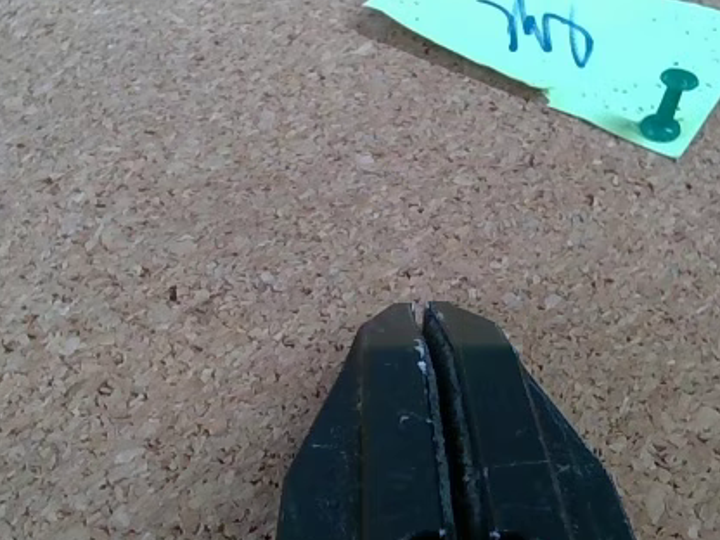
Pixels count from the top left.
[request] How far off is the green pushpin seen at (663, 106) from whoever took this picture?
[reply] ~5.5 inches
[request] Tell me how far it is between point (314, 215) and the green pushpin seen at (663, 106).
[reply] ~2.9 inches
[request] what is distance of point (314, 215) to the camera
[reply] ~4.9 inches
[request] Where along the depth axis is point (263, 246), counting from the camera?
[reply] ~4.8 inches
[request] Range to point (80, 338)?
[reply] ~4.3 inches
